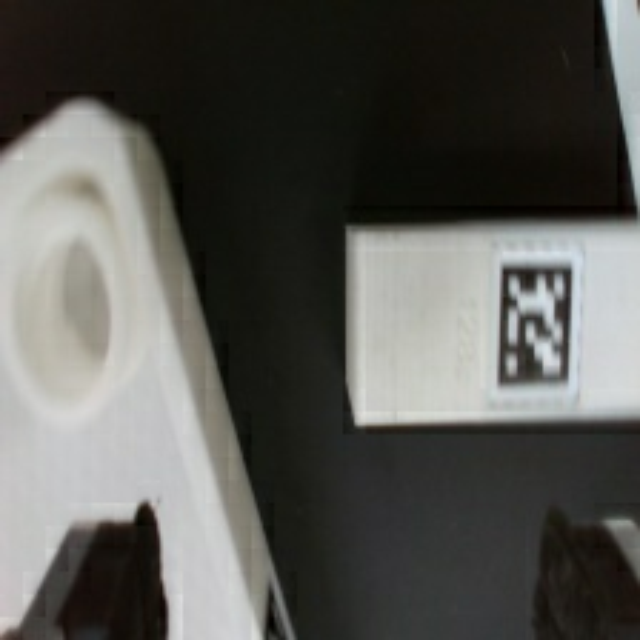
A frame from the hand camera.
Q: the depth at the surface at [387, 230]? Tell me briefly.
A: Somewhere near 12.3 centimeters.
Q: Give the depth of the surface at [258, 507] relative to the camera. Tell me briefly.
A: Roughly 15.6 centimeters.
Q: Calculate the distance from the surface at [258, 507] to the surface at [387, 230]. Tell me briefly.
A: Around 7.3 centimeters, point to point.
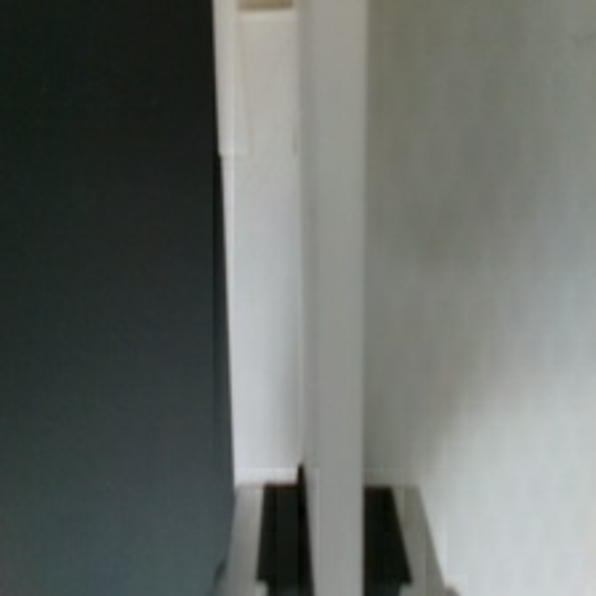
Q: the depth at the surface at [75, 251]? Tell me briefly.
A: Somewhere near 12.0 centimeters.
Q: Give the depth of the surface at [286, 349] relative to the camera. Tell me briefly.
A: Roughly 8.9 centimeters.
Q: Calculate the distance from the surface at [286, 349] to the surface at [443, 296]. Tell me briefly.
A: Around 3.2 centimeters, point to point.
